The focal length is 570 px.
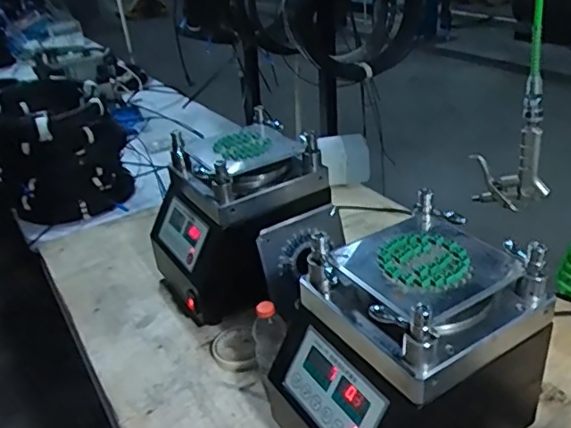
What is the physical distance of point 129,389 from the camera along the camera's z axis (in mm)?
907

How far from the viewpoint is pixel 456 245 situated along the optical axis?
67.7cm

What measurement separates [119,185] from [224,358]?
2.394ft

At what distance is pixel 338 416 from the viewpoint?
65.6 centimetres

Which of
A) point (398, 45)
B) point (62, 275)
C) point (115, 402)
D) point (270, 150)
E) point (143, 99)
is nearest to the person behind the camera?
point (115, 402)

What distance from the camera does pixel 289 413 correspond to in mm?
803

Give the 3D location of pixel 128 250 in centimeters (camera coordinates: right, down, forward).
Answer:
(-34.3, 7.9, 125.3)

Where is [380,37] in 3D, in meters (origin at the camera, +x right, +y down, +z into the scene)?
(0.241, -0.447, 1.438)

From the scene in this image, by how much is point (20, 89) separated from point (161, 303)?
100.9 centimetres

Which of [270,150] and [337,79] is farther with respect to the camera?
[337,79]

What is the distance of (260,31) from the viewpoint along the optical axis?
156.4 cm

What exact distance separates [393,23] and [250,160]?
0.647m

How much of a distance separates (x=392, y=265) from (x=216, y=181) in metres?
0.366

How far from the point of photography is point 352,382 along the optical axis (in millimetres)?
651

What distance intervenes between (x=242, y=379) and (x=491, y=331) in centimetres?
43.9

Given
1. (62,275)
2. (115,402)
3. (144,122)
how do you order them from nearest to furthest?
1. (115,402)
2. (62,275)
3. (144,122)

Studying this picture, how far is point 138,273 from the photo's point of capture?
47.43 inches

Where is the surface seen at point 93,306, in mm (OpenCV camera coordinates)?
(-373, 179, 1117)

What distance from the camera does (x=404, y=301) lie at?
1.976ft

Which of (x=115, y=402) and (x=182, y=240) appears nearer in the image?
(x=115, y=402)

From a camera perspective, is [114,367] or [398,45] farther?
[398,45]

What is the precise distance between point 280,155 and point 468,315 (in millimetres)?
527

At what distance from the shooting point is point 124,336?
1.048 metres
